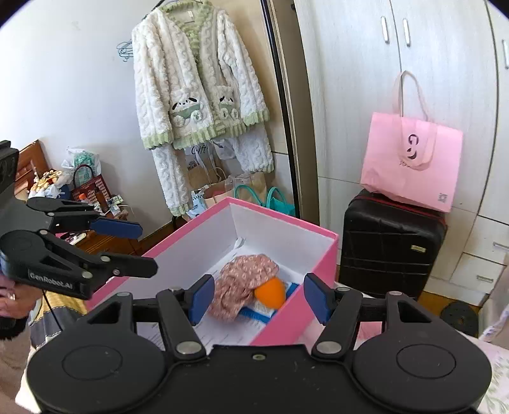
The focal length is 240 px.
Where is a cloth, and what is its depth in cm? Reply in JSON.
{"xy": [244, 273], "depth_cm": 30.8}
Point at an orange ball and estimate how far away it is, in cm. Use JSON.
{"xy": [271, 294], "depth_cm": 29.5}
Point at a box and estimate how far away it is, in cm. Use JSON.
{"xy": [234, 227], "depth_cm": 43.1}
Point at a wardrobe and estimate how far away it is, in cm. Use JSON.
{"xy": [354, 46], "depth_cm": 57.3}
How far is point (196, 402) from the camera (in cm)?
3.8
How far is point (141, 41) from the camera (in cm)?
60.5
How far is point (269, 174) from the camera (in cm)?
129.8
